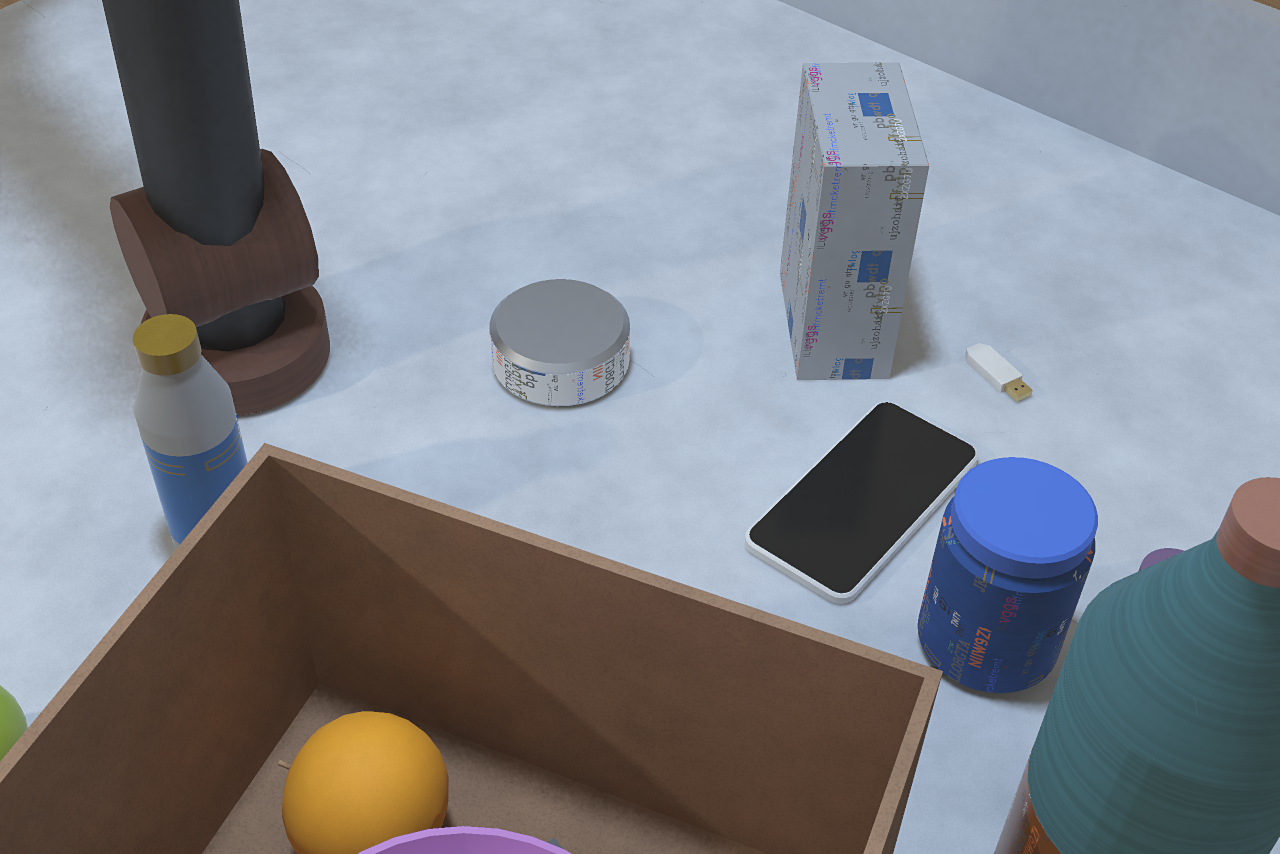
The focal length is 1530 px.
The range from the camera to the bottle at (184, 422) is seventy-five centimetres.
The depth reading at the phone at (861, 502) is eighty-six centimetres.
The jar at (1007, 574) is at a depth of seventy-two centimetres.
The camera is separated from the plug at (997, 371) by ninety-four centimetres.
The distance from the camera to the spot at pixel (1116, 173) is one hundred ten centimetres.
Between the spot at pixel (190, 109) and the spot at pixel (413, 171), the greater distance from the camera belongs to the spot at pixel (413, 171).
